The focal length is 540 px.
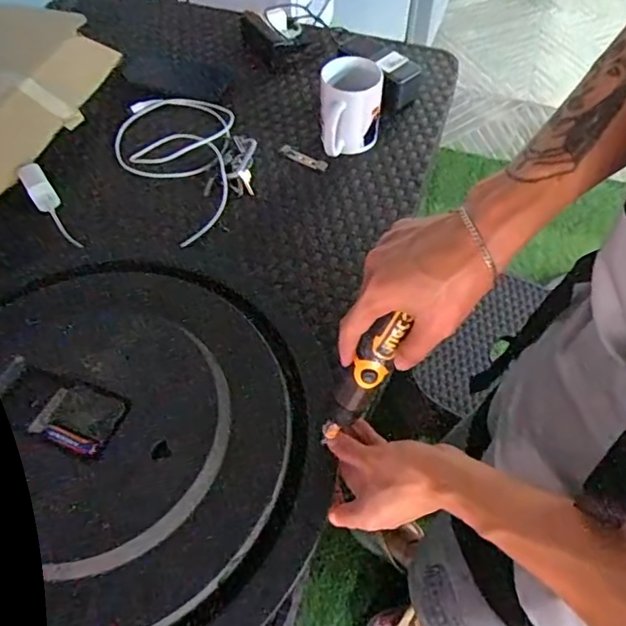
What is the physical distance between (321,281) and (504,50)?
139.7 cm

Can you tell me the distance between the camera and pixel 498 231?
340 mm

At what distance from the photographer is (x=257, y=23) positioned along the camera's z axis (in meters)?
0.85

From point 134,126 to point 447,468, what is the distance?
0.63 meters

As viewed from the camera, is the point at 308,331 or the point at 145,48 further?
the point at 145,48

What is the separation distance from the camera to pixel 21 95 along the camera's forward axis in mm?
686

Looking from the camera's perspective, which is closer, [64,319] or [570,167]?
[570,167]

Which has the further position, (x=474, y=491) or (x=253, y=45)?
(x=253, y=45)

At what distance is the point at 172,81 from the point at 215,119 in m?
0.09

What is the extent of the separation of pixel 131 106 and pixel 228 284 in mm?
344

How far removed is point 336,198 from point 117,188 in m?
0.28

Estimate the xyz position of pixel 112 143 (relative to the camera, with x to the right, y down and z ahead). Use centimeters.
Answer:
(-27.7, -23.5, 74.5)

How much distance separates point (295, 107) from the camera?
2.597ft

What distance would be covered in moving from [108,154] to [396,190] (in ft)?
1.29

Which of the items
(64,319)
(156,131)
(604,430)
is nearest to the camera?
(604,430)

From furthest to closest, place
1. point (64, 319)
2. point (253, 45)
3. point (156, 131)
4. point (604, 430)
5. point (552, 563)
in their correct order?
point (253, 45) > point (156, 131) > point (64, 319) > point (604, 430) > point (552, 563)

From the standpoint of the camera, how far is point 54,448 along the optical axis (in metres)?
0.47

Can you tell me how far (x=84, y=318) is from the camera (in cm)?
54.9

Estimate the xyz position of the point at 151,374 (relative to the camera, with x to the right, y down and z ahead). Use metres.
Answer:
(-0.155, 0.059, 0.518)

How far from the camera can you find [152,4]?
35.99 inches

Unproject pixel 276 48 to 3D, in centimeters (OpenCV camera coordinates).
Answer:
(-5.7, -41.4, 84.3)

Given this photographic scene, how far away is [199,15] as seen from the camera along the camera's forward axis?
89.3cm

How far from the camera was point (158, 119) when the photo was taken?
77.4 centimetres
